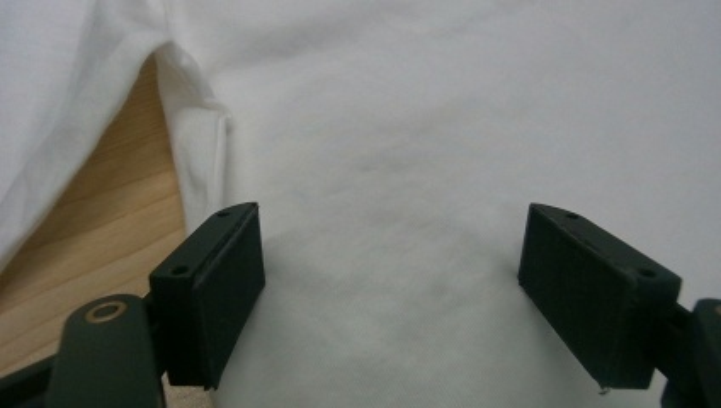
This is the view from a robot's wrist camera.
Seen from the camera, which is farther off, pixel x=485, y=50 or pixel x=579, y=203?
[A] pixel x=579, y=203 [B] pixel x=485, y=50

B

So which is further, pixel x=594, y=36 or pixel x=267, y=334?
[A] pixel x=267, y=334 [B] pixel x=594, y=36

B

What depth does the camera see pixel x=454, y=67 at?
[A] 0.209 m [B] 0.144 m

B

distance from camera to pixel x=607, y=29?
[A] 0.415 m [B] 0.254 m [C] 0.155 m

C

How far is pixel x=579, y=203 away from pixel x=254, y=60?
[A] 0.072 m [B] 0.041 m [C] 0.126 m [D] 0.221 m

C

How far into the scene is pixel x=254, y=60, counting from the camera?
[A] 0.079 m [B] 0.144 m

B

How far apart are pixel x=485, y=50 and pixel x=594, y=36 in real space, point to point?
[A] 0.023 m [B] 0.011 m [C] 0.005 m [D] 0.048 m

D

